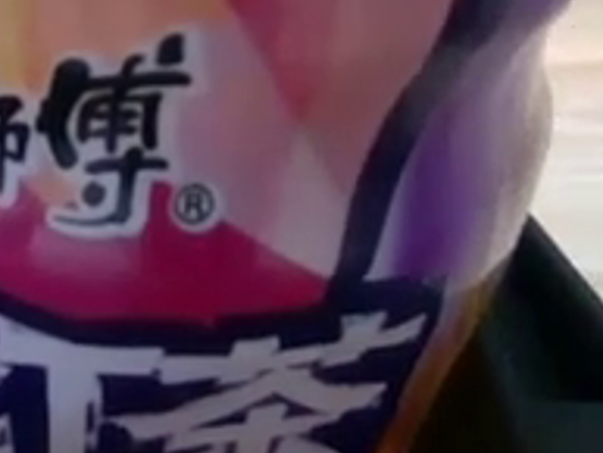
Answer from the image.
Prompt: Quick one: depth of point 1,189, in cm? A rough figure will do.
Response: 6 centimetres

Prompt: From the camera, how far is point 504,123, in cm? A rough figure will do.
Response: 7 centimetres

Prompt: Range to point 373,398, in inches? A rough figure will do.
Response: 3 inches

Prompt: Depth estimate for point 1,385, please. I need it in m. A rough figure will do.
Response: 0.07 metres

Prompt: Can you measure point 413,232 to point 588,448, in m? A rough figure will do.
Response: 0.02 metres

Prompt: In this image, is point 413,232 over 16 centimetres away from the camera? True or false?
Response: False

